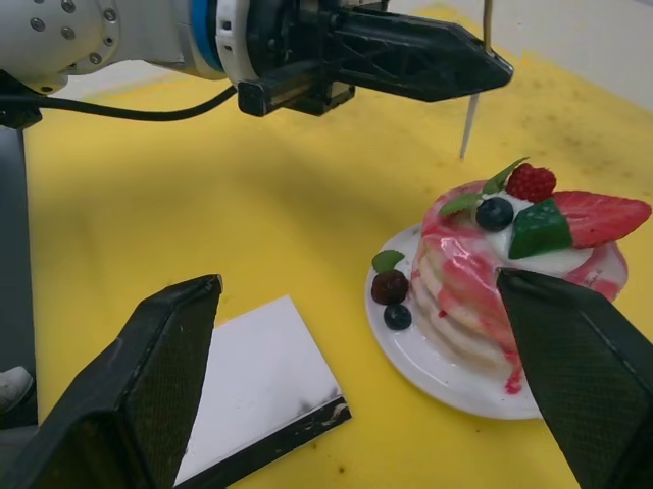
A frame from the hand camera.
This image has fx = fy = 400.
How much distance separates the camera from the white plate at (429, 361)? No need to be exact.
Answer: 19cm
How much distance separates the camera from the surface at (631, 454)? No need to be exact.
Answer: 6cm
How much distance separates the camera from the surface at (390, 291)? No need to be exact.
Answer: 20cm
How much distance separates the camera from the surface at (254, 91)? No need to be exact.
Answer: 15cm
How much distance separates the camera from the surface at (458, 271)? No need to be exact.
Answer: 16cm
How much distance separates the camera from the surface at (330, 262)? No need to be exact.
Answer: 24cm
